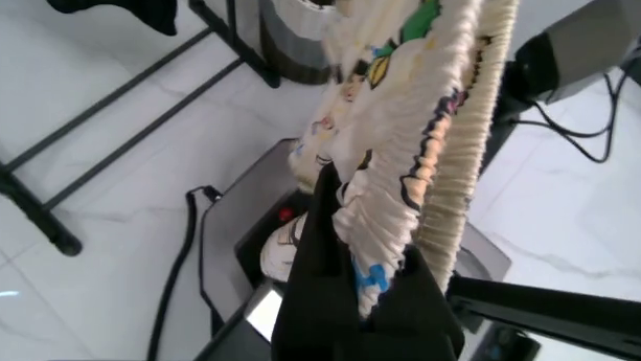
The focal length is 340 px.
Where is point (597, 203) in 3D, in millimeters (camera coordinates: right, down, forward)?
(1016, 84, 1240)

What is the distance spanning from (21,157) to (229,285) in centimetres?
68.7

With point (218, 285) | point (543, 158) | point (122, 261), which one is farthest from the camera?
point (543, 158)

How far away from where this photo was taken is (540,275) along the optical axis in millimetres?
1107

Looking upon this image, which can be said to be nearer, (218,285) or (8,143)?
(218,285)

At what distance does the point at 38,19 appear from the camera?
3.134 feet

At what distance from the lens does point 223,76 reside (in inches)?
41.15

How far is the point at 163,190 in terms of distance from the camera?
0.920 metres

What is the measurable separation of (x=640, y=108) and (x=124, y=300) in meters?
1.998

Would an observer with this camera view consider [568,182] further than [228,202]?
Yes

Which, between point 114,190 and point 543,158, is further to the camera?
point 543,158

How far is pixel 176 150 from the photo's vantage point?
3.139 feet

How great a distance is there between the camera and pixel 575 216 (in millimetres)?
1200

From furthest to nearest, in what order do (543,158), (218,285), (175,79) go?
(543,158) → (175,79) → (218,285)

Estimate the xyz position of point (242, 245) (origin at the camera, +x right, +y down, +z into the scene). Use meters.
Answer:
(-0.157, 0.130, 0.678)

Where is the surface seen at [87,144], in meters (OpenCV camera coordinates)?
(-0.635, -0.097, 0.907)

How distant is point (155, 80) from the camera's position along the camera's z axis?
994 mm

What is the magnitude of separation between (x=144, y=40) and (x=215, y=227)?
27.71 inches

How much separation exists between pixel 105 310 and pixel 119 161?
0.382m

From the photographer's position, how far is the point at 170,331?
83.2 centimetres

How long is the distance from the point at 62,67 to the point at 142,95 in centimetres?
23.2

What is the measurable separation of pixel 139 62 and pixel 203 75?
7.36 inches

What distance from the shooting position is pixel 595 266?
1178 mm
